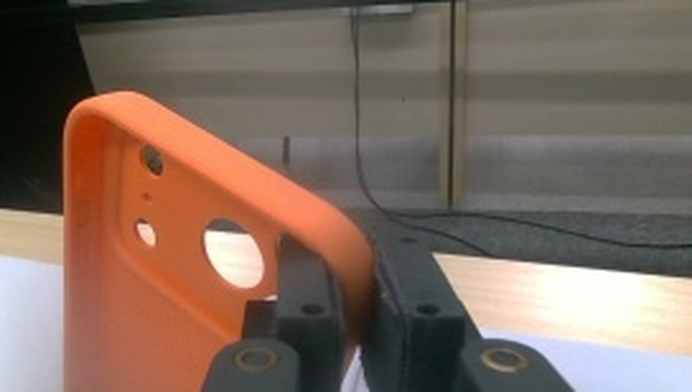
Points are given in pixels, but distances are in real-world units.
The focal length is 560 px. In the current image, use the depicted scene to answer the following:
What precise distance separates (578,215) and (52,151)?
149.5 cm

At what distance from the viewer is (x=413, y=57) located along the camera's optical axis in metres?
1.456

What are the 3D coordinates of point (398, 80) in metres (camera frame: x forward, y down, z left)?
(1.498, -0.302, -0.133)

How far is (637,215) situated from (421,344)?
1.762 metres

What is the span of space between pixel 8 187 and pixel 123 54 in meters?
0.508

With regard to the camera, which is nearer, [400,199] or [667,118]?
[667,118]

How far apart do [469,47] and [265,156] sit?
93.9cm

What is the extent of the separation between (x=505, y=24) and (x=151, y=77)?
3.279 feet

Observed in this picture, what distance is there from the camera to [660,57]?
134.7 cm

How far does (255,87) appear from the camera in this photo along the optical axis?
159.1cm

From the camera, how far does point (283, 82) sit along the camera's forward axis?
1.565m

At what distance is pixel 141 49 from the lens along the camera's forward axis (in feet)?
5.251

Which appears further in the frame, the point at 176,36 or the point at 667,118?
the point at 176,36

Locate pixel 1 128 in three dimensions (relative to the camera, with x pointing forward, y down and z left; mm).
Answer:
(1432, -185, 935)

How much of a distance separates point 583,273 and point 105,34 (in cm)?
154.6

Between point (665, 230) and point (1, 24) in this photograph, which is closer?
point (1, 24)

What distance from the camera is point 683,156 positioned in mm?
1801

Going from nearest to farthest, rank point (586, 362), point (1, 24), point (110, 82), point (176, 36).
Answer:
point (586, 362)
point (1, 24)
point (176, 36)
point (110, 82)

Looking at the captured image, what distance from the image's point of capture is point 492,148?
6.311 feet

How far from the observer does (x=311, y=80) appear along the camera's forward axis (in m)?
1.541

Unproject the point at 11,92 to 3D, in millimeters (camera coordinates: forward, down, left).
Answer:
(1355, -265, 853)

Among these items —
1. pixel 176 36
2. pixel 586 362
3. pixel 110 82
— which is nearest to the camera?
pixel 586 362

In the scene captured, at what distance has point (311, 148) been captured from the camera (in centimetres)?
214.8
